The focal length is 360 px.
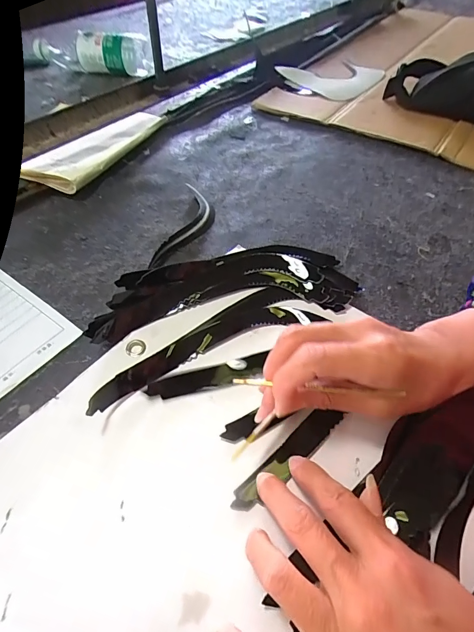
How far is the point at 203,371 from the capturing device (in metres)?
0.28

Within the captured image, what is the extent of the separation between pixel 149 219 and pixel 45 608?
13.70 inches

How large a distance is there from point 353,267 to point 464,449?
18.4cm

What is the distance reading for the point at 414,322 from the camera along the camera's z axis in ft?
1.05

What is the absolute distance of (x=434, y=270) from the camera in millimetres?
358

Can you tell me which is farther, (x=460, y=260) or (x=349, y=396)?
(x=460, y=260)

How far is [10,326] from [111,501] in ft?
0.60

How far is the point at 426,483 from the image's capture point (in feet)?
0.76

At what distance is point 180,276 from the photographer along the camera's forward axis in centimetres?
33.8

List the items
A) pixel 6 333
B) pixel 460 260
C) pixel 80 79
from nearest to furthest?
1. pixel 6 333
2. pixel 460 260
3. pixel 80 79

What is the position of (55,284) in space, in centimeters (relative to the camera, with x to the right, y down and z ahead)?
(-17.6, -3.0, 35.1)

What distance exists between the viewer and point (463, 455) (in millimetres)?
241

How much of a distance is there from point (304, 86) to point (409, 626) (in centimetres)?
73.6

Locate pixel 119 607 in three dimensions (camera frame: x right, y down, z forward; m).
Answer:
(-0.063, 0.156, 0.194)

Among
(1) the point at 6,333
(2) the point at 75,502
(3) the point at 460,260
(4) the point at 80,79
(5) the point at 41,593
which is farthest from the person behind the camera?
(4) the point at 80,79

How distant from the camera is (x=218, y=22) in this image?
1070mm

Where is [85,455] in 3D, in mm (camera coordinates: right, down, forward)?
(-103, 95, 247)

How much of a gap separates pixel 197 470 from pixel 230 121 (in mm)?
539

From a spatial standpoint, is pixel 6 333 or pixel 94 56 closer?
pixel 6 333

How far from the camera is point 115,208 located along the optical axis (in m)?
0.43

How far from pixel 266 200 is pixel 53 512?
1.200ft

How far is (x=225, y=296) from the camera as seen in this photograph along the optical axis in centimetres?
33.0

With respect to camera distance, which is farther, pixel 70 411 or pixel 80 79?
pixel 80 79
